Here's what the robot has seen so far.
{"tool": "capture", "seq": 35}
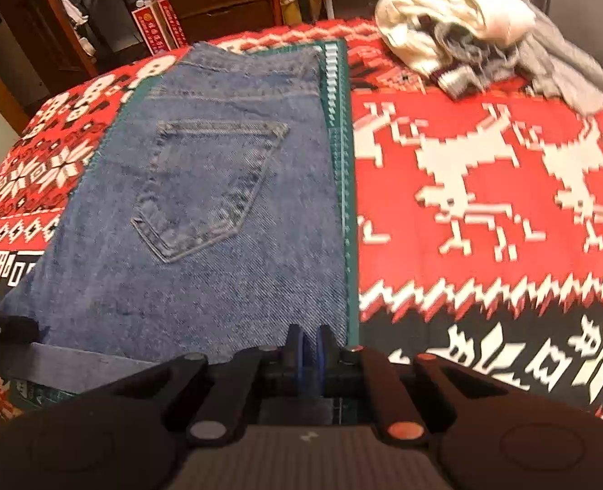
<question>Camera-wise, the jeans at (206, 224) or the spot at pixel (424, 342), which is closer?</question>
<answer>The spot at pixel (424, 342).</answer>
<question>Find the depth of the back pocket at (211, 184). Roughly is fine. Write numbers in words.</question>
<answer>Nine inches.</answer>
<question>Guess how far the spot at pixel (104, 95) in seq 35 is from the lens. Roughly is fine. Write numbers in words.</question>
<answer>Seventeen inches.</answer>
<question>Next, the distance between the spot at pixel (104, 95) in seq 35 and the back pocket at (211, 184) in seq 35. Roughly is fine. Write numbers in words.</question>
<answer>Fifteen inches.</answer>
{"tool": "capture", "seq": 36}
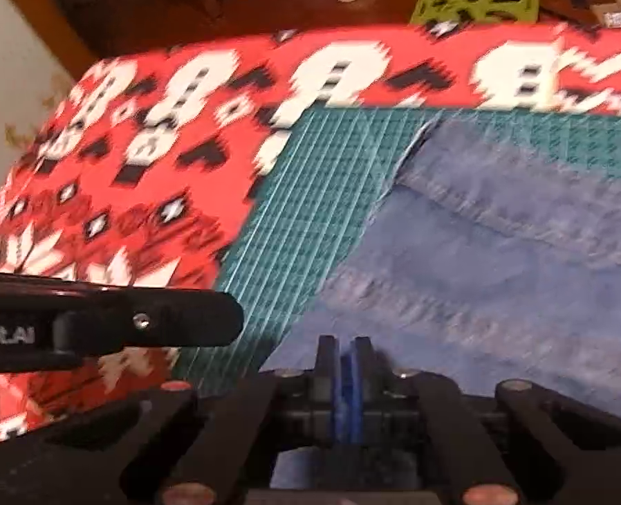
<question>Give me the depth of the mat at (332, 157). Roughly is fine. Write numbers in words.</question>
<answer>Eleven inches.</answer>
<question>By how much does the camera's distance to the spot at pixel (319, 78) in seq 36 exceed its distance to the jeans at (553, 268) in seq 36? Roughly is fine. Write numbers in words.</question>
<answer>Six inches.</answer>
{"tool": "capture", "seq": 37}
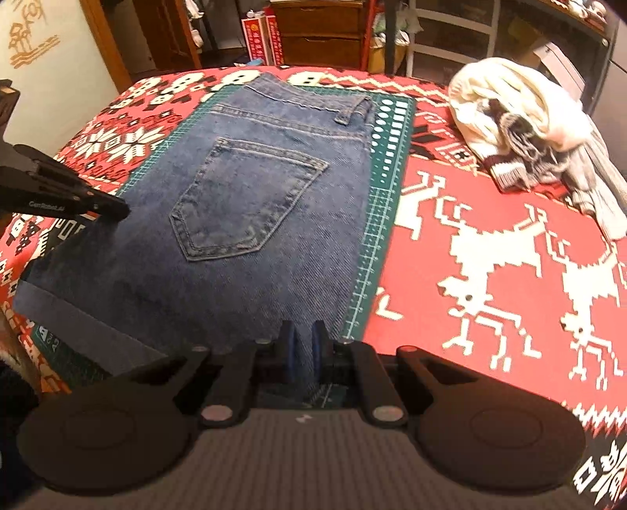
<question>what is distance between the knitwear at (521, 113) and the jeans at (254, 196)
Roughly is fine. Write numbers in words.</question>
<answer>Eleven inches.</answer>
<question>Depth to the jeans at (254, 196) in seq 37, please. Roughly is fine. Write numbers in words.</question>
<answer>Nine inches.</answer>
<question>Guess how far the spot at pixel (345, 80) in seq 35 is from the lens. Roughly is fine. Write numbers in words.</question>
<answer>Twelve inches.</answer>
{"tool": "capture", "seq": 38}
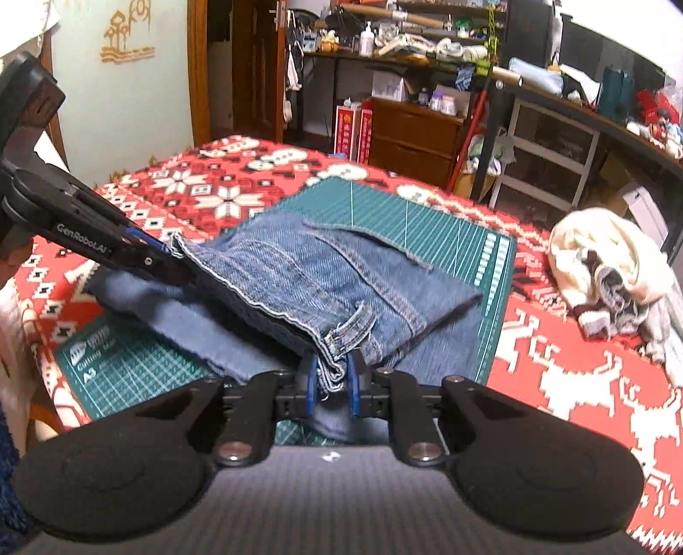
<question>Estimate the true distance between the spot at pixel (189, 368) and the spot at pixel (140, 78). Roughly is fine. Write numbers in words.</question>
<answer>Fifty-seven inches.</answer>
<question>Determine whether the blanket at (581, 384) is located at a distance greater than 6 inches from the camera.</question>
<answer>Yes.</answer>
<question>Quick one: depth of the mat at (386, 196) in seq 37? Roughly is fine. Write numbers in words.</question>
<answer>Nine inches.</answer>
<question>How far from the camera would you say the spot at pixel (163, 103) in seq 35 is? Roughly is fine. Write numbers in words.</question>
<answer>Eleven inches.</answer>
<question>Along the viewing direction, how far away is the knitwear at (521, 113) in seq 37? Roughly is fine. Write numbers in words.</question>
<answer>Eight inches.</answer>
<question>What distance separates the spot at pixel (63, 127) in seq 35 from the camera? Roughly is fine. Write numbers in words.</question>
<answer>Sixteen inches.</answer>
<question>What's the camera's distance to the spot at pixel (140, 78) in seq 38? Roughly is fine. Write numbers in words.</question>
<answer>Forty inches.</answer>
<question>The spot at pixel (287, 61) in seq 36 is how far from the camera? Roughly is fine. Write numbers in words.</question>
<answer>Fourteen inches.</answer>
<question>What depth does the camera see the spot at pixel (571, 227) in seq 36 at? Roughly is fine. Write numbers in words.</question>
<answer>Seven inches.</answer>
